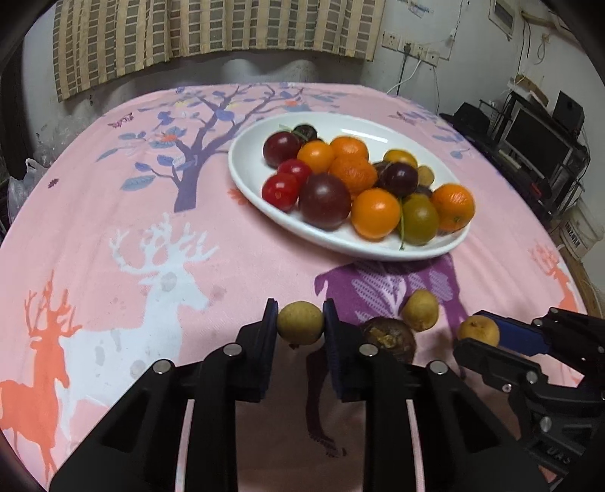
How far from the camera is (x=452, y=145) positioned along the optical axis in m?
0.368

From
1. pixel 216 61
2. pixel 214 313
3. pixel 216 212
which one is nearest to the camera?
pixel 214 313

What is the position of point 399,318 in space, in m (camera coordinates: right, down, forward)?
(0.072, 0.050, 0.150)

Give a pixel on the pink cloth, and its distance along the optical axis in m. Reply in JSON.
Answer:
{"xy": [114, 212], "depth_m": 0.178}

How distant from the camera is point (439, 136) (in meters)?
0.395

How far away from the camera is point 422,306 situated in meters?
0.132

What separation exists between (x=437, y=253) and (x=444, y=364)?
0.100 metres

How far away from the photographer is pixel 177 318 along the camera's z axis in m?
0.132

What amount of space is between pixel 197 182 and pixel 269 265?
12.8 cm

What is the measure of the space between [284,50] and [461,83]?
988 mm

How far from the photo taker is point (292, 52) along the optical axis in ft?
2.321

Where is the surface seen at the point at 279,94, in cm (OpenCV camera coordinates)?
(-4.2, -31.7, 40.1)

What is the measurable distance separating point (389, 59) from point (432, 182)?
3.257ft

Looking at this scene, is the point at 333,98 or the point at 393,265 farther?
the point at 333,98

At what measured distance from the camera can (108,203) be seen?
18.4 centimetres

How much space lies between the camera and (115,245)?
15.7 centimetres

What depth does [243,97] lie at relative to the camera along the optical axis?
37.9cm

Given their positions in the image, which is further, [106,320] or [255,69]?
[255,69]
